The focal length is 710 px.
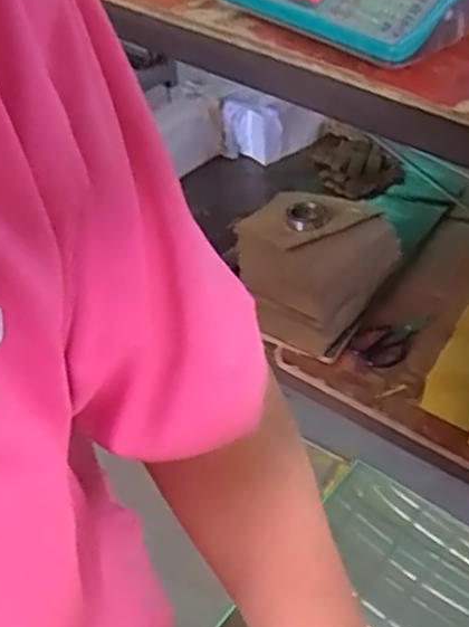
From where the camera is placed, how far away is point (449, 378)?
1.038 meters

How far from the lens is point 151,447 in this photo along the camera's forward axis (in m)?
0.337

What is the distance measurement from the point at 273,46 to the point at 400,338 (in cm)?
58.7

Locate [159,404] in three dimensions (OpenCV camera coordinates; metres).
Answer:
(-0.033, 0.041, 0.322)

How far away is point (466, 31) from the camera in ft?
2.688

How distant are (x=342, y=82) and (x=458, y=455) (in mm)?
570

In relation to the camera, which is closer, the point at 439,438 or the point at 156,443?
the point at 156,443

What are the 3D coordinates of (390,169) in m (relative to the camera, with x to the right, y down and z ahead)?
(0.327, -0.298, 1.461)

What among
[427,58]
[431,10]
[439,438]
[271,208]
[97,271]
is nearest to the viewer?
[97,271]

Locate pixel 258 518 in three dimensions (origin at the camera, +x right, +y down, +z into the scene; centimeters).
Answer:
(1.3, 10.3, 35.1)

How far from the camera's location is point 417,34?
0.757 metres

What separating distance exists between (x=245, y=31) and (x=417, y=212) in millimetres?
759

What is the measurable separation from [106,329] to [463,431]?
2.939ft

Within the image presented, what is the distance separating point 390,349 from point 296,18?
1.897 ft

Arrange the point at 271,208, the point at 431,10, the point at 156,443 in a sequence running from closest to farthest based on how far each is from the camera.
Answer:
the point at 156,443
the point at 431,10
the point at 271,208

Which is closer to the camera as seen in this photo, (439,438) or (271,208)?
(439,438)

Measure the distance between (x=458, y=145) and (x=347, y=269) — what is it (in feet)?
1.759

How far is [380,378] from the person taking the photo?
3.787 ft

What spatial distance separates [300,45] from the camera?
830 millimetres

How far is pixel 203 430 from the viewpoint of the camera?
34.0 cm

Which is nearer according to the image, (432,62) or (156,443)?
(156,443)

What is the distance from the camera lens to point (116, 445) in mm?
337

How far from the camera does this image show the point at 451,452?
41.26 inches
